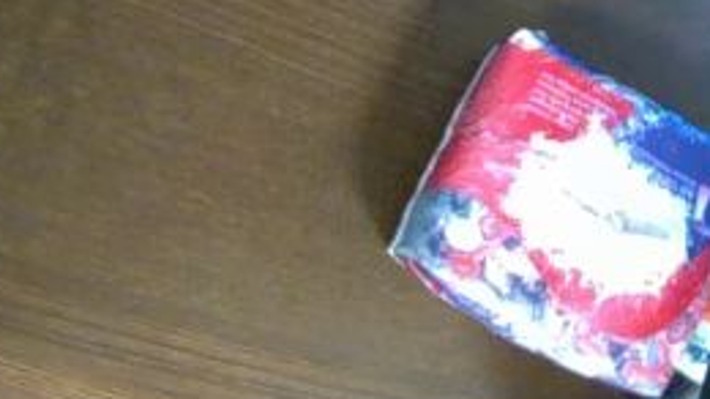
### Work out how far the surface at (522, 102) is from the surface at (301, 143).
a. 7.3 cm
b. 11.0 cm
b.

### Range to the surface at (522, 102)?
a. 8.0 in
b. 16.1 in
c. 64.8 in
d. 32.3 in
b.

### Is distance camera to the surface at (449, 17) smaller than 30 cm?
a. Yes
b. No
b.

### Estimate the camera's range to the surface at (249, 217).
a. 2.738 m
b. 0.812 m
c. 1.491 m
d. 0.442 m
d.

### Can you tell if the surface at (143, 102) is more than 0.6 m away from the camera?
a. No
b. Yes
a.

